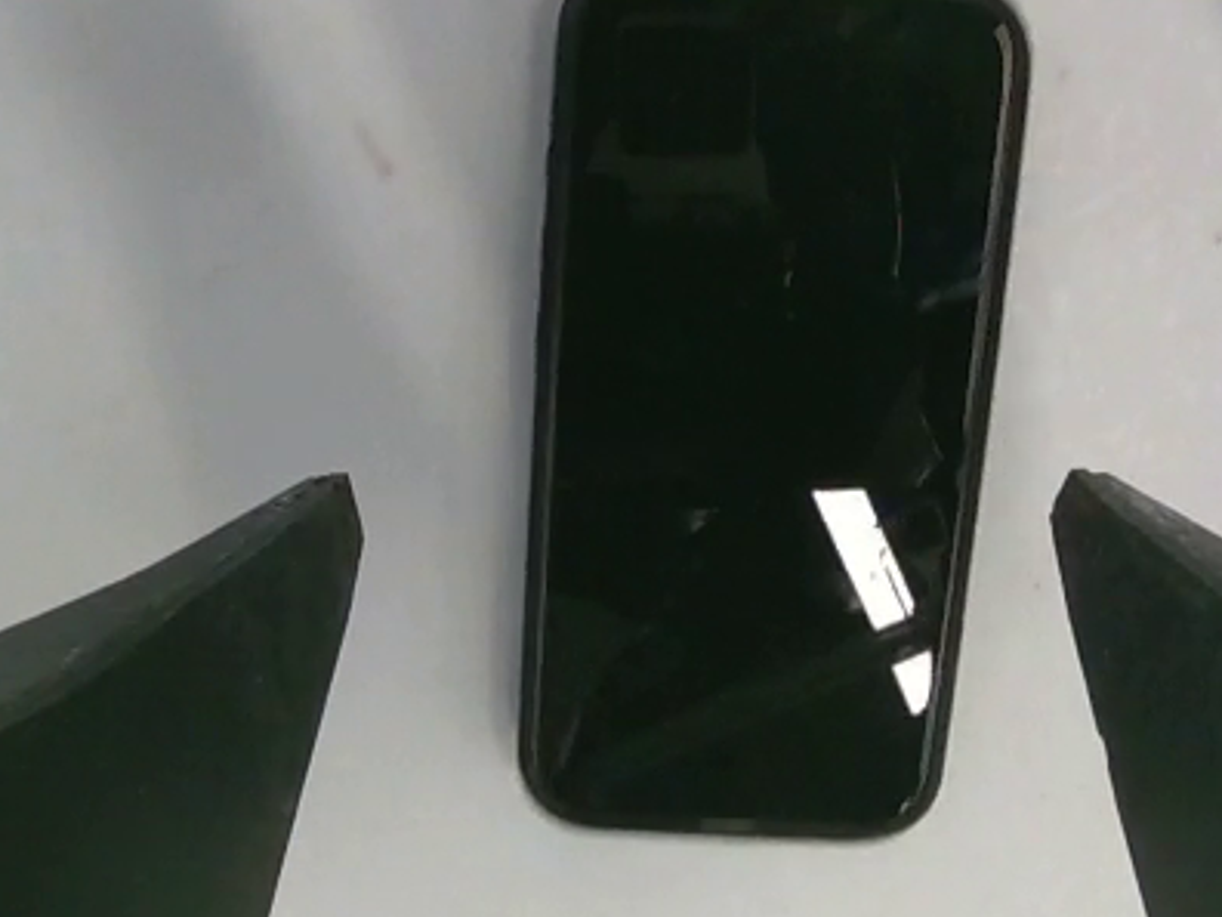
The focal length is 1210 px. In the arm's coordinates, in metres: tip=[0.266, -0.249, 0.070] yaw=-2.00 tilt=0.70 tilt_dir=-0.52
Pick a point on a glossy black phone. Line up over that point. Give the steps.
Glossy black phone: pixel (769, 396)
Going straight down, the gripper lands at: (682, 382)
Gap right in the picture ≈ 0.014 m
Gap up in the picture ≈ -0.002 m
Picture right, in the arm's axes = (cos(yaw), sin(yaw)) = (cos(-2.00), sin(-2.00)) = (-0.416, -0.909)
Picture up, in the arm's axes = (-sin(yaw), cos(yaw)) = (0.909, -0.416)
Move = gap right × picture right + gap up × picture up = 0.014 × (-0.416, -0.909) + (-0.002) × (0.909, -0.416) = (-0.008, -0.012) m
Target = tip + move = (0.266, -0.249) + (-0.008, -0.012) = (0.258, -0.261) m
Length of the move = √((-0.008)² + (-0.012)²) = 0.014 m
Lined up before moving (within 0.02 m)? 0.014 < 0.02, so yes
